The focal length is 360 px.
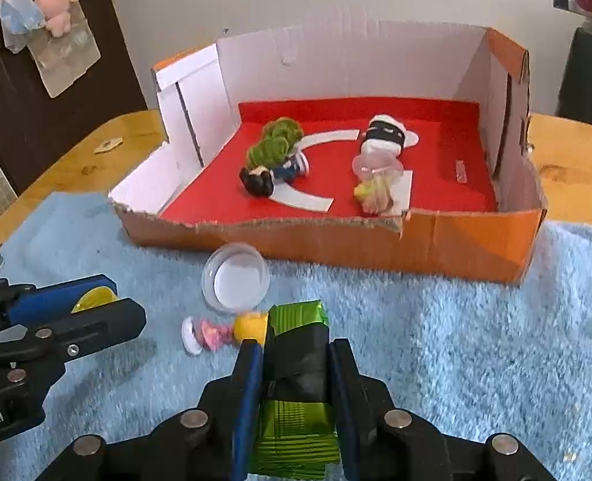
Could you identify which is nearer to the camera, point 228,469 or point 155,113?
point 228,469

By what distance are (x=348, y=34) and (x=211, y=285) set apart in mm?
261

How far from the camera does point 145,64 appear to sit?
1.412 meters

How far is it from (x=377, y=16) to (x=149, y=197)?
1138mm

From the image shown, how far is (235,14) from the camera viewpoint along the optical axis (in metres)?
1.161

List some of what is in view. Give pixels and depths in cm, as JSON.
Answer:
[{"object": "orange cardboard box", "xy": [411, 244], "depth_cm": 17.0}]

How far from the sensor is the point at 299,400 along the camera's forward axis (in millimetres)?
100

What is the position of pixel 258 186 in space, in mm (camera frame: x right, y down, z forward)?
(-28, -41, 266)

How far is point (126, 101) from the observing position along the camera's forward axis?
144.8 cm

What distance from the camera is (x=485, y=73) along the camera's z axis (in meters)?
0.268

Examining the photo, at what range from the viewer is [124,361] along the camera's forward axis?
183 mm

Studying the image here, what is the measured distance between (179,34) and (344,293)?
59.22 inches

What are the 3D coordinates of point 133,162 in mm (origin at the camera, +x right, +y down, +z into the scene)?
(-201, -100, 405)

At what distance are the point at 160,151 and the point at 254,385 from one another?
0.803ft

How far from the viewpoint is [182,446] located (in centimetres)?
6.5

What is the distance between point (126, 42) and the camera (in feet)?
4.397

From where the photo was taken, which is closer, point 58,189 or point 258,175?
point 258,175

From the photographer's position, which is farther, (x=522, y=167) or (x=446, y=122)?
(x=446, y=122)
